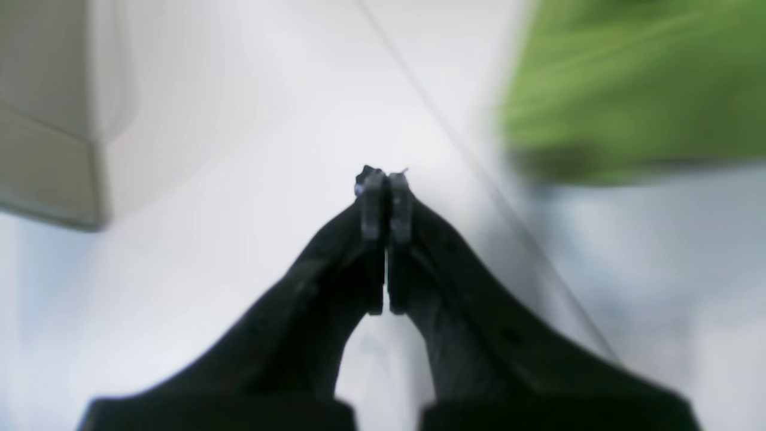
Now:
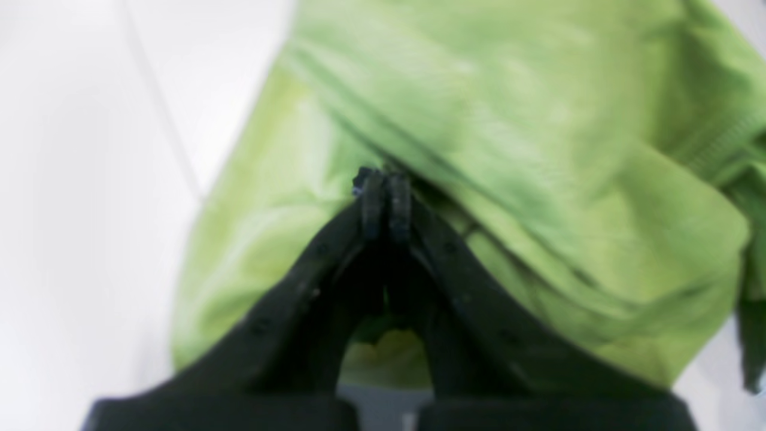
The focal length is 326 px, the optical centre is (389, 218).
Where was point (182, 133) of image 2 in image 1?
[461, 171]
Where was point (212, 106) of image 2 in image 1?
[479, 145]
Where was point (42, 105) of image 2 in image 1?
[352, 164]
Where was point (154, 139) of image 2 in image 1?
[439, 179]
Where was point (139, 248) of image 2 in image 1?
hidden
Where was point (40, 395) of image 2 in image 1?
[404, 376]
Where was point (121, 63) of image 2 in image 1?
[398, 122]
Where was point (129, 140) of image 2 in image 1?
[420, 182]
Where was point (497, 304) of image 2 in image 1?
on the gripper
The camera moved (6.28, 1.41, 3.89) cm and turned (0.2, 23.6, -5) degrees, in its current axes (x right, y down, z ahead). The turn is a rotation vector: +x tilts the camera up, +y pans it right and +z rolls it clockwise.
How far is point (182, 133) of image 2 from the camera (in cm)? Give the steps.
In image 1: (461, 171)
Lens distortion: small
With the camera's turn undone = (461, 171) rotated by (-0.2, -23.6, 5) degrees = (329, 173)
Shift in x = 329 - 182 = 147 px
Pixels from centre = 329 - 389 = -60 px
Depth = (focal length * move right - pixels from centre * move ahead) / shift = (326 * 6.28 - (-60) * 3.89) / 147 = (2047.28 - (-233.4)) / 147 = 2280.68 / 147 = 15.5 cm
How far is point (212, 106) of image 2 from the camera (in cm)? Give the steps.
In image 1: (479, 145)
Lens distortion: small
With the camera's turn undone = (479, 145) rotated by (-0.2, -23.6, 5) degrees = (348, 150)
Shift in x = 348 - 212 = 136 px
Pixels from centre = 348 - 389 = -41 px
Depth = (focal length * move right - pixels from centre * move ahead) / shift = (326 * 6.28 - (-41) * 3.89) / 136 = (2047.28 - (-159.49)) / 136 = 2206.77 / 136 = 16.2 cm
